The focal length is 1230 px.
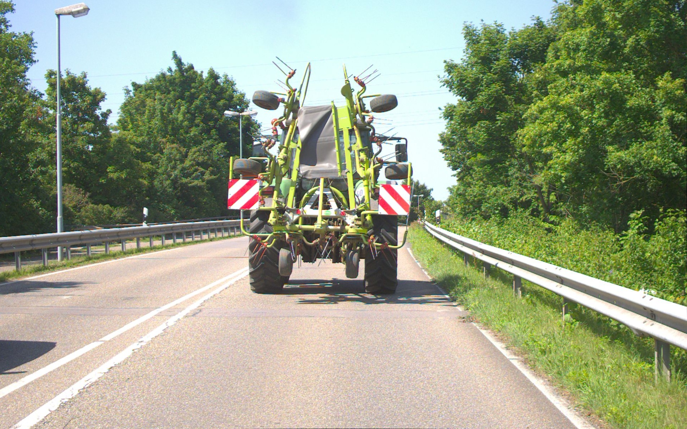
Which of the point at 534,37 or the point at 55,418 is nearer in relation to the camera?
the point at 55,418

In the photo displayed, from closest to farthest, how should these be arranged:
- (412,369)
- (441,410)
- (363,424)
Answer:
(363,424) < (441,410) < (412,369)

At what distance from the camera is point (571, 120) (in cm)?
2798

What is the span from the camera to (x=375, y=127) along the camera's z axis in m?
18.9

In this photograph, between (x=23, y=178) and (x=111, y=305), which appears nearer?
(x=111, y=305)

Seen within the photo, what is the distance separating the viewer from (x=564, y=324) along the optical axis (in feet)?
43.3

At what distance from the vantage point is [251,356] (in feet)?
37.3

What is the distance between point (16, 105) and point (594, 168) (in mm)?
19595

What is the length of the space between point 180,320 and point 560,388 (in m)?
6.29

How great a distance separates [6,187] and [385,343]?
95.3ft

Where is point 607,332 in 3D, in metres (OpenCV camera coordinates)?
(2.70, 1.23, 12.43)

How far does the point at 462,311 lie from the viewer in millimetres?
16210

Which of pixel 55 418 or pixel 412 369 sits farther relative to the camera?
pixel 412 369

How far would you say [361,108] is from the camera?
664 inches

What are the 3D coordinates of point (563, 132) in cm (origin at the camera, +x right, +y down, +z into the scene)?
(508, -177, 2807)

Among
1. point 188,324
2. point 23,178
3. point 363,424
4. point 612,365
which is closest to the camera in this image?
point 363,424

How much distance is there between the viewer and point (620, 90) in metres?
27.1

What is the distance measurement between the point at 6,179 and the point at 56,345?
28291 millimetres

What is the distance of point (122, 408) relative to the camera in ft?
28.7

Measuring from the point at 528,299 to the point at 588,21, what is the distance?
66.5 feet

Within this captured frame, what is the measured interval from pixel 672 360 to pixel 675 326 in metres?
0.44

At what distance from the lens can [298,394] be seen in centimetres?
938

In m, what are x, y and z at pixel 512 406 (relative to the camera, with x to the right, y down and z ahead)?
(1.23, 1.40, 8.80)
